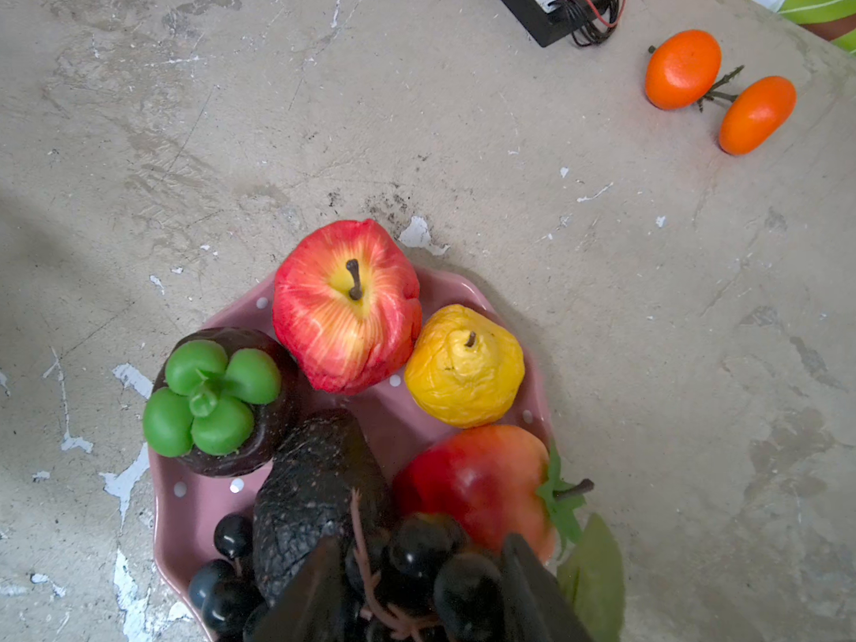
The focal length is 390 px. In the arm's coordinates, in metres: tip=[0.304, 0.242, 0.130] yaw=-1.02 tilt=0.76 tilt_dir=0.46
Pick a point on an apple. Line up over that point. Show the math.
Apple: at (346, 309)
Spot straight below the gripper: (404, 524)
Error right in the image ~ -0.025 m
Error up in the image ~ 0.074 m
Image right, in the arm's axes = (cos(yaw), sin(yaw)) = (cos(-1.02), sin(-1.02)) = (0.523, -0.852)
Image up, in the arm's axes = (-sin(yaw), cos(yaw)) = (0.852, 0.523)
Move = error right * image right + error up * image up = -0.025 * (0.523, -0.852) + 0.074 * (0.852, 0.523) = (0.050, 0.060) m
New position = tip + move = (0.304, 0.242) + (0.050, 0.060) = (0.354, 0.302) m
Distance to move = sqrt(0.050**2 + 0.060**2) = 0.078 m
Lined up to begin with (within 0.02 m)? 0.078 >= 0.02, so no
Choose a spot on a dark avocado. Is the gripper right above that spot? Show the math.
Dark avocado: at (323, 463)
Spot straight below the gripper: (404, 524)
Error right in the image ~ -0.034 m
Error up in the image ~ 0.022 m
Image right, in the arm's axes = (cos(yaw), sin(yaw)) = (cos(-1.02), sin(-1.02)) = (0.523, -0.852)
Image up, in the arm's axes = (-sin(yaw), cos(yaw)) = (0.852, 0.523)
Move = error right * image right + error up * image up = -0.034 * (0.523, -0.852) + 0.022 * (0.852, 0.523) = (0.001, 0.040) m
New position = tip + move = (0.304, 0.242) + (0.001, 0.040) = (0.305, 0.282) m
Distance to move = sqrt(0.001**2 + 0.040**2) = 0.040 m
Lined up (within 0.02 m)? 0.040 >= 0.02, so no
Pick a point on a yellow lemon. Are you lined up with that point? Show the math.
Yellow lemon: at (466, 367)
Spot straight below the gripper: (404, 524)
Error right in the image ~ 0.023 m
Error up in the image ~ 0.057 m
Image right, in the arm's axes = (cos(yaw), sin(yaw)) = (cos(-1.02), sin(-1.02)) = (0.523, -0.852)
Image up, in the arm's axes = (-sin(yaw), cos(yaw)) = (0.852, 0.523)
Move = error right * image right + error up * image up = 0.023 * (0.523, -0.852) + 0.057 * (0.852, 0.523) = (0.061, 0.010) m
New position = tip + move = (0.304, 0.242) + (0.061, 0.010) = (0.365, 0.252) m
Distance to move = sqrt(0.061**2 + 0.010**2) = 0.062 m
Lined up (within 0.02 m)? 0.062 >= 0.02, so no
